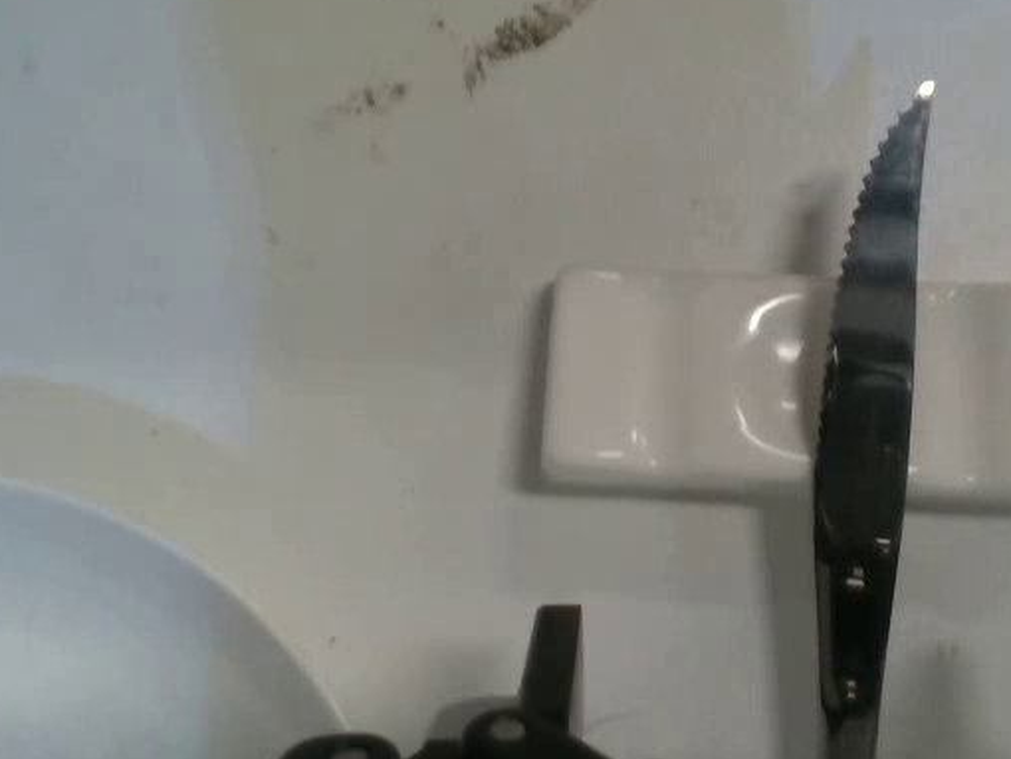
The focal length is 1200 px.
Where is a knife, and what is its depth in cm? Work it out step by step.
Position in the image: (865, 405)
Edge pixels: (817, 450), (906, 456)
Size in pixels = √((906 − 817)² + (456 − 450)²) = 89 px
Real size ≈ 1.8 cm
Depth = focal length × real size / size in pixels = 1200 × 1.8 / 89 = 24.3 cm
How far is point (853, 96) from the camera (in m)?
0.256
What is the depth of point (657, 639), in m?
0.245
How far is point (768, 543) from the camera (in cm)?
24.8
